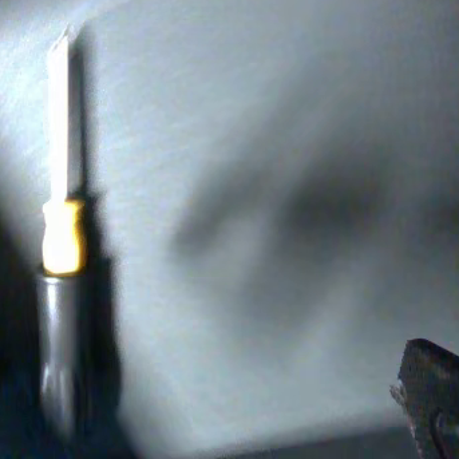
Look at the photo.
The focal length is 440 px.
Only counting the approach direction, the screwdriver is forward of the fingertip plane by 6 centimetres.
The side-to-side move that centers the gripper on the screwdriver is 4 centimetres left.
